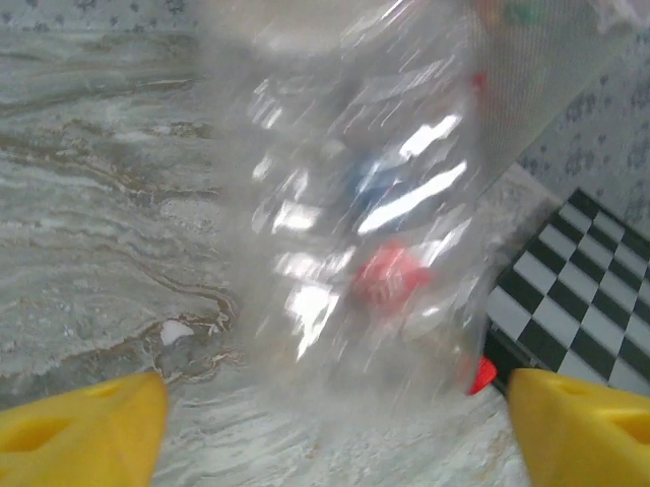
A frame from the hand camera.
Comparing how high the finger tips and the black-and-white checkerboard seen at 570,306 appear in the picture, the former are lower.
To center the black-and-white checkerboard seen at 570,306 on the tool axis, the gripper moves 22.9 centimetres to the right and 14.9 centimetres down.
